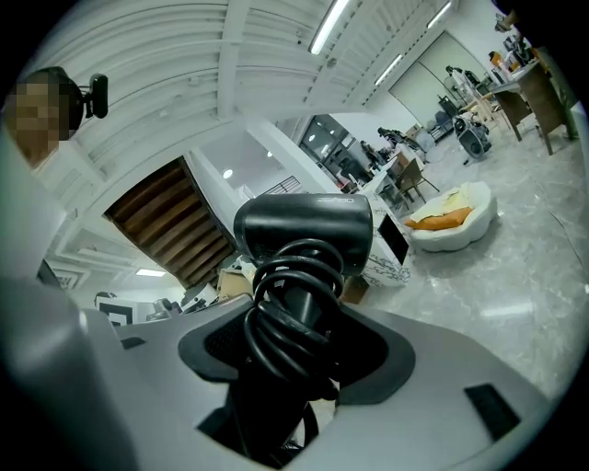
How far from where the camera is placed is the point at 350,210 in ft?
0.340

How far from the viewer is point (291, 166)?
165.9cm

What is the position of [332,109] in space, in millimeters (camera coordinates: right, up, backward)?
(974, 3111, -2698)

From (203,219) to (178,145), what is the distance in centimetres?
131.6

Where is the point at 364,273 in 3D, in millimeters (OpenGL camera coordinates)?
(751, -417, -1337)

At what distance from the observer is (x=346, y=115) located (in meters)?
3.956

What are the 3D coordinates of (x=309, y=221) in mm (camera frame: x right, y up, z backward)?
(12, 10, -107)

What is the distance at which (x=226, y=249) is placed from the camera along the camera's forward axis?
2.898 meters

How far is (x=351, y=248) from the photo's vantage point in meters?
0.105

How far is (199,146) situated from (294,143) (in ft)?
4.061

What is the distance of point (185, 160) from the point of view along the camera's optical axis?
5.447ft

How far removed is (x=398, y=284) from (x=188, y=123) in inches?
114.19

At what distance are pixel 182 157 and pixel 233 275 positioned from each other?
1893 mm

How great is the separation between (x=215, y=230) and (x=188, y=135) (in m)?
1.752

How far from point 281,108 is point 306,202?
9.025ft

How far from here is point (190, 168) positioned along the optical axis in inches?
72.32

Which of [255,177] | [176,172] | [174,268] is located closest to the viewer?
[176,172]

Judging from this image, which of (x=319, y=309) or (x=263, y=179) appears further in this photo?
(x=263, y=179)

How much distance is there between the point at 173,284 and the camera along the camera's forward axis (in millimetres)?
3160

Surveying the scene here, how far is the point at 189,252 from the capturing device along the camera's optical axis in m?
2.224

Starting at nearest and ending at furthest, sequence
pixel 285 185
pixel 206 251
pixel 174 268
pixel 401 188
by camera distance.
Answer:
pixel 401 188 < pixel 174 268 < pixel 206 251 < pixel 285 185

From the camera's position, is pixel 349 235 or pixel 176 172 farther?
pixel 176 172

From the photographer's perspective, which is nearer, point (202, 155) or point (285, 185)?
point (202, 155)
